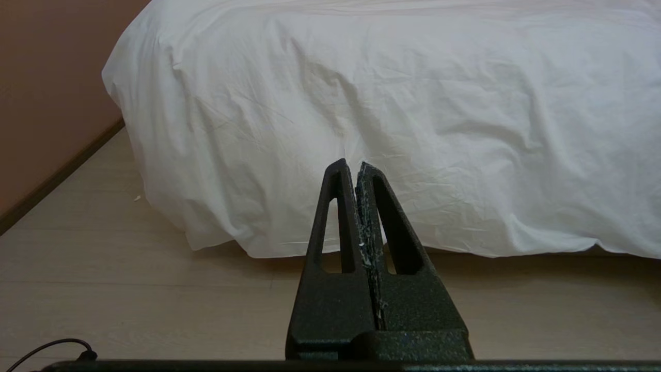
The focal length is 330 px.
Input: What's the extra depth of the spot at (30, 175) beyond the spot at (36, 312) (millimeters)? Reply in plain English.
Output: That's about 310 millimeters.
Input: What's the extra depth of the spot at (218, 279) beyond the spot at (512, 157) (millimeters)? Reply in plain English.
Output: That's about 273 millimeters.
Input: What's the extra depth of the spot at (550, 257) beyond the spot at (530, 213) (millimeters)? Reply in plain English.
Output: That's about 292 millimeters.
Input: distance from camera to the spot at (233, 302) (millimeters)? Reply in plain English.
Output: The camera is 830 millimeters from the spot at (233, 302).
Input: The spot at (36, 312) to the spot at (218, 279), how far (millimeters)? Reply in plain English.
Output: Straight line: 430 millimeters.
